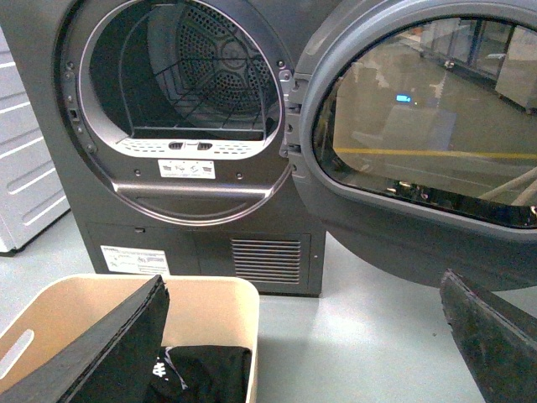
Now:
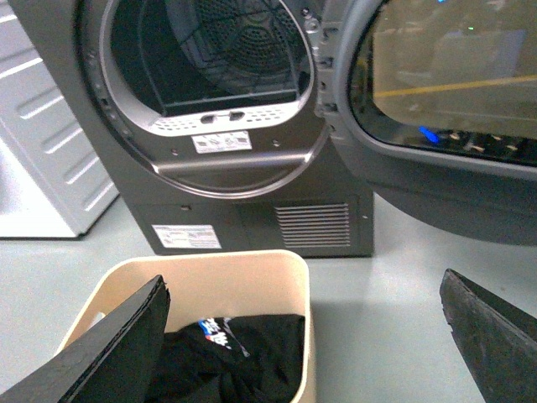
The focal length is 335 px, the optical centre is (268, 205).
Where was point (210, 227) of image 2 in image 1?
[162, 252]
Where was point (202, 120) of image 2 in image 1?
[170, 146]
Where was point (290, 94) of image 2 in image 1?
[258, 133]
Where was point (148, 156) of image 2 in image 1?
[109, 173]
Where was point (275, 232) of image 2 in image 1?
[228, 263]
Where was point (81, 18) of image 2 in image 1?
[67, 32]
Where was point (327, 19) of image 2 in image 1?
[299, 71]
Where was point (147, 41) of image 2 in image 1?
[126, 65]
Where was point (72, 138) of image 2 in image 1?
[28, 146]
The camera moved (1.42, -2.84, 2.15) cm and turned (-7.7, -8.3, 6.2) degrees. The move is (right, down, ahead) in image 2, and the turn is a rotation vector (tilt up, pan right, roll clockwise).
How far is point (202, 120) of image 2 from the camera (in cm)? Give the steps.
Same point in image 1: (170, 146)
Lens distortion: small
Corrected for the turn = (170, 146) rotated by (7.7, 8.3, -6.2) degrees = (211, 109)
Disparity in y = 109 - 120 = -11 px
Pixels from centre = 109 - 205 = -96 px
Depth = (focal length * move down - pixels from centre * move ahead) / disparity = (335 * (-2.84) - (-96) * 2.15) / (-11) = (-951.4 - (-206.4)) / (-11) = -745 / (-11) = 67.7 cm
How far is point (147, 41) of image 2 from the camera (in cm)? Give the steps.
Same point in image 1: (126, 65)
Lens distortion: small
Corrected for the turn = (126, 65) rotated by (7.7, 8.3, -6.2) degrees = (157, 32)
Disparity in x = 157 - 147 = 10 px
Pixels from centre = 157 - 268 = -111 px
Depth = (focal length * move right - pixels from centre * move ahead) / disparity = (335 * 1.42 - (-111) * 2.15) / 10 = (475.7 - (-238.65)) / 10 = 714.35 / 10 = 71.4 cm
